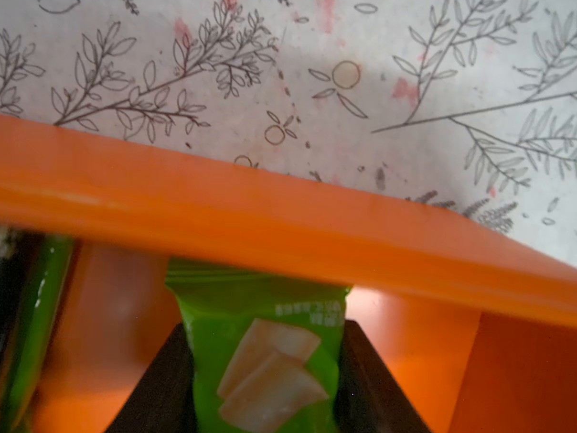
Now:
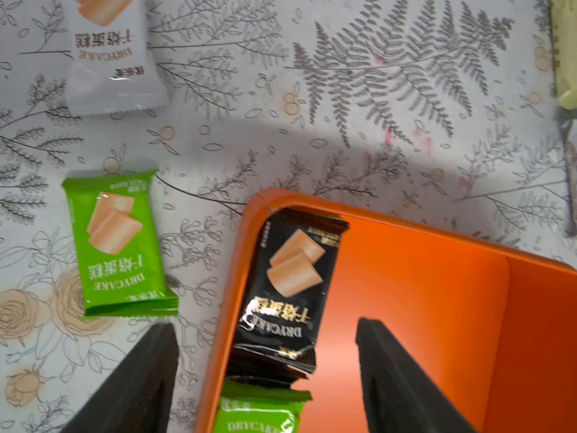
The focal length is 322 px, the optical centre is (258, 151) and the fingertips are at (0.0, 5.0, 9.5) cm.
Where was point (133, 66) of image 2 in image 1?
out of view
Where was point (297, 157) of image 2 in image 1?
[8, 37]
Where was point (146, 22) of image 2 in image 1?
out of view
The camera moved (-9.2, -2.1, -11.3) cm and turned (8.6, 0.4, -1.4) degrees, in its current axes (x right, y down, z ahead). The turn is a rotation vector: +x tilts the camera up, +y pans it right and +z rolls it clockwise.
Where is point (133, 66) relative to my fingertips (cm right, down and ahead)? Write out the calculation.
Same point in image 1: out of view, so can't triangulate
Depth ≈ 18.0 cm
Right of the camera ≈ -7.0 cm
Down from the camera ≈ -4.4 cm
Offset = (right, down, depth) − fingertips = (-7.0, -4.4, 18.0) − (0.0, 5.0, 9.5) = (-7.0, -9.4, 8.5) cm
Is that point where the fingertips would close? no
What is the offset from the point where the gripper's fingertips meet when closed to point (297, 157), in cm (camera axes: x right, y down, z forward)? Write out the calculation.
Same point in image 1: (8, 37)
Lens distortion: small
Without the rotation = (8, 37) rotated by (-8.6, -0.4, 1.4) degrees = (17, 83)
Parallax in x = 17 − 297 = -280 px
Pixels from centre = 17 − 258 = -241 px
Depth = (focal length × move right − pixels from centre × move ahead) / parallax = (322 × (-9.2) − (-241) × (-11.3)) / (-280) = (-2962.4 − 2723.3) / (-280) = -5685.7 / (-280) = 20.3 cm
Right of the camera = (x − centre x) × depth / focal length = (297 − 258) × 20.3 / 322 = 2.5 cm
Down from the camera = (y − centre y) × depth / focal length = (157 − 151) × 20.3 / 322 = 0.4 cm
Offset = (right, down, depth) − fingertips = (2.5, 0.4, 20.3) − (0.0, 5.0, 9.5) = (2.5, -4.6, 10.8) cm
Is that point where the fingertips would close? no
